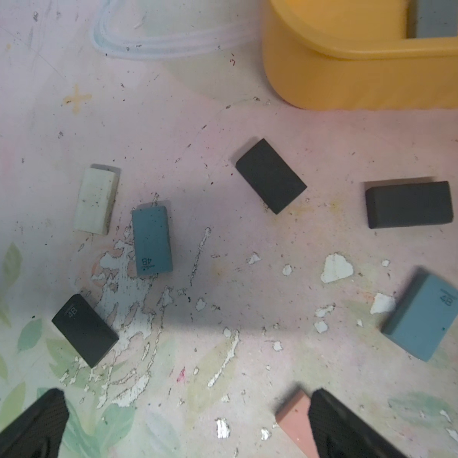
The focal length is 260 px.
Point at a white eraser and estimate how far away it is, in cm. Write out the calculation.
Position in the image: (97, 199)
Opposite edges: (88, 232), (103, 165)
Size in the image = sqrt((103 - 88)^2 + (232 - 165)^2) = 69 px
Actual size ≈ 4.7 cm
Distance = focal length * actual size / size in the image = 260 * 4.7 / 69 = 17.7 cm
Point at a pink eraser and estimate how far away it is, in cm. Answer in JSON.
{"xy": [292, 420], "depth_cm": 15.9}
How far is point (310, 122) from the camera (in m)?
0.18
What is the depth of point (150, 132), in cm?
19.6
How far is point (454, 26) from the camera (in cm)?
16.4
